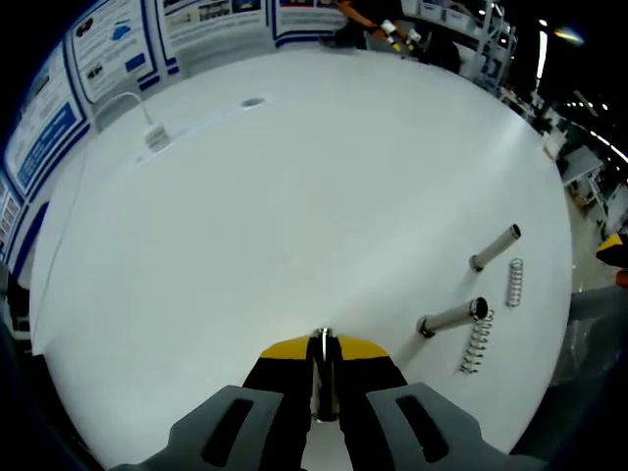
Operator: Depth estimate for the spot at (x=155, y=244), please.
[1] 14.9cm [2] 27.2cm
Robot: 1
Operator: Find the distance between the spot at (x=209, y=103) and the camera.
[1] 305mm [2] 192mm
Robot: 1
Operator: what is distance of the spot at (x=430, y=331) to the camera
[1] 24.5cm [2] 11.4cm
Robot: 2
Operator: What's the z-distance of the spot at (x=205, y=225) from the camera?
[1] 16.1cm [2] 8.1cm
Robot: 1
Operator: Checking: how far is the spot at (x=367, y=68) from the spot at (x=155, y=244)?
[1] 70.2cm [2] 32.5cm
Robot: 1
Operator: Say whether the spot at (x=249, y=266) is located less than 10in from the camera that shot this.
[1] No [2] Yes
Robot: 2
